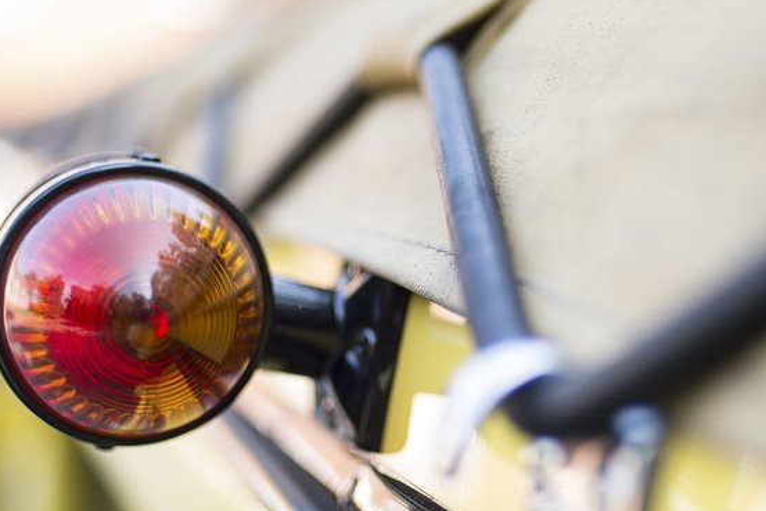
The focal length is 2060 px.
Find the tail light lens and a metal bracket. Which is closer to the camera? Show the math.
Tail light lens: pixel (125, 299), depth ≈ 54.0 cm
Metal bracket: pixel (599, 481), depth ≈ 47.7 cm
Comparison: 47.7 < 54.0
Answer: metal bracket
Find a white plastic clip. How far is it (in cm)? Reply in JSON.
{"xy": [489, 389], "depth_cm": 46.5}
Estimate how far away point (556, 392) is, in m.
0.457
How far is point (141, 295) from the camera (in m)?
0.541
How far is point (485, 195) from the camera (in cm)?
55.1
